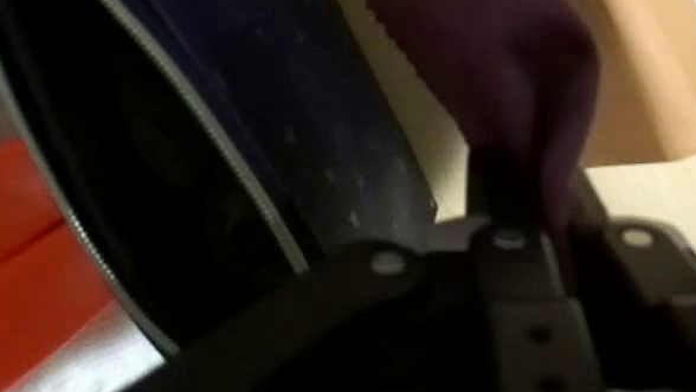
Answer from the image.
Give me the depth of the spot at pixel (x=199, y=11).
193 mm

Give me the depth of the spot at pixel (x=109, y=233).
197 mm

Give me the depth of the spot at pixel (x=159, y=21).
179 mm

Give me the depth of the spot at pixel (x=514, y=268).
122 mm

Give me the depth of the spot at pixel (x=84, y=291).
324 mm

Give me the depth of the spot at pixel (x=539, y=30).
150 mm

